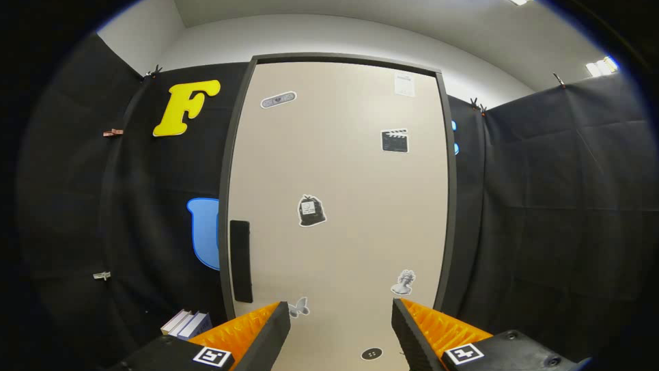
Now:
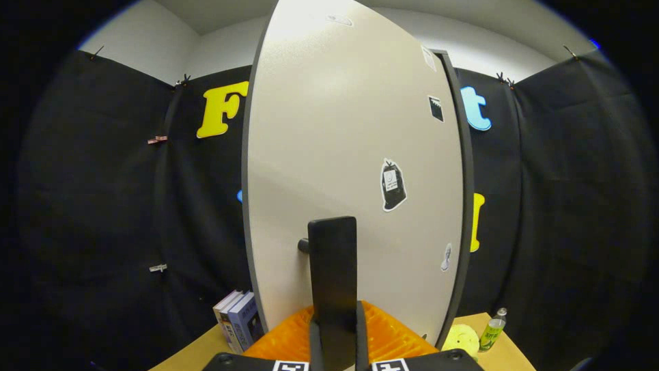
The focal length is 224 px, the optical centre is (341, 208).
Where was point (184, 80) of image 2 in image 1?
[155, 71]
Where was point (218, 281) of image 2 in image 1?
[165, 297]
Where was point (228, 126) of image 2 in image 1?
[187, 126]
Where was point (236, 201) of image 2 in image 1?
[185, 211]
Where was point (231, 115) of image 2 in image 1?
[192, 114]
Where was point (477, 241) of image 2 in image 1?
hidden
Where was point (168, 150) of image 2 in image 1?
[121, 146]
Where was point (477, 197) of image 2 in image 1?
hidden
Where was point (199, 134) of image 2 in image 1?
[156, 132]
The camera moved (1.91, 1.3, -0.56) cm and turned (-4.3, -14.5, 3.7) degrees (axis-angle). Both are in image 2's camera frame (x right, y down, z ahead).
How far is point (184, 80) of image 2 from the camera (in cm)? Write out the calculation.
In image 1: (155, 71)
Lens distortion: too large to triangulate
Depth ≈ 76.3 cm
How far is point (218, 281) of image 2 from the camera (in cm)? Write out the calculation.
In image 1: (165, 297)
Lens distortion: too large to triangulate
Depth ≈ 79.5 cm
